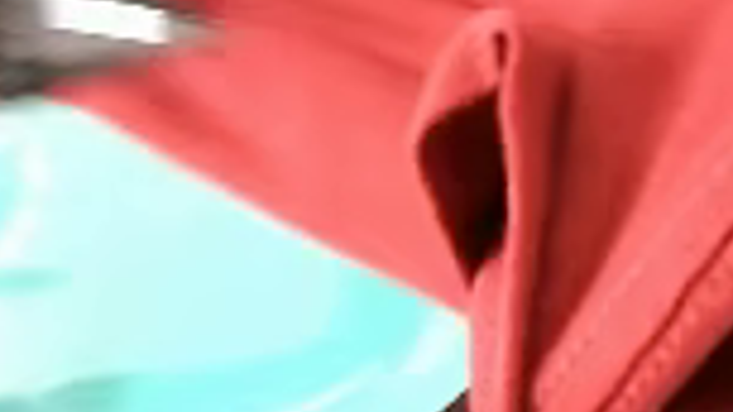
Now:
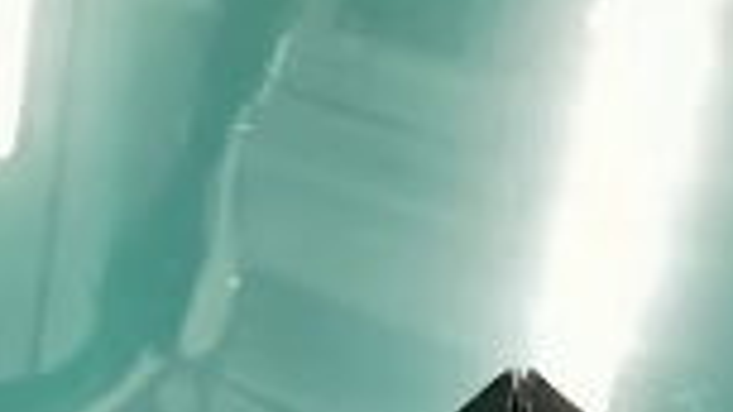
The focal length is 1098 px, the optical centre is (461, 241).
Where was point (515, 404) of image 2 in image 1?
on the gripper
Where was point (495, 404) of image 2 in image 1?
on the gripper
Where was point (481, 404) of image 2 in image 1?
on the gripper
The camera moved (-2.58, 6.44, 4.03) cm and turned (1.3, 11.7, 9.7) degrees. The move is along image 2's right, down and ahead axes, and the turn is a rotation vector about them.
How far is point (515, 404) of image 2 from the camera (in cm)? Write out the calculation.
Match in image 1: it moves with the camera, so can't triangulate
Estimated depth ≈ 15.2 cm
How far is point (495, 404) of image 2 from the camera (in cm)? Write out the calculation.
Match in image 1: it moves with the camera, so can't triangulate
Estimated depth ≈ 15.2 cm
